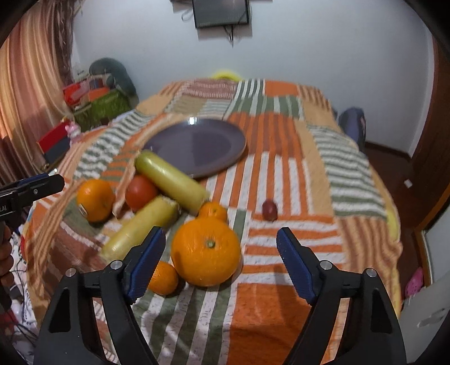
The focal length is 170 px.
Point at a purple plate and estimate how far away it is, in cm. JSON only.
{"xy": [196, 146], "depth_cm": 31.9}
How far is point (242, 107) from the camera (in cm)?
43.6
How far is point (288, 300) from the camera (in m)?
0.129
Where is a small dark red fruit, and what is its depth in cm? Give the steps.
Location: (269, 209)
Edges: (269, 198), (269, 221)
Apparent size = 221 - 198 = 23 px
Actual size ≈ 2.8 cm
Distance = focal length × actual size / apparent size = 170 × 2.8 / 23 = 20.7 cm
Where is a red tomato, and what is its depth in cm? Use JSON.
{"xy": [140, 191], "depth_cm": 20.4}
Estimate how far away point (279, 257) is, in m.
0.168
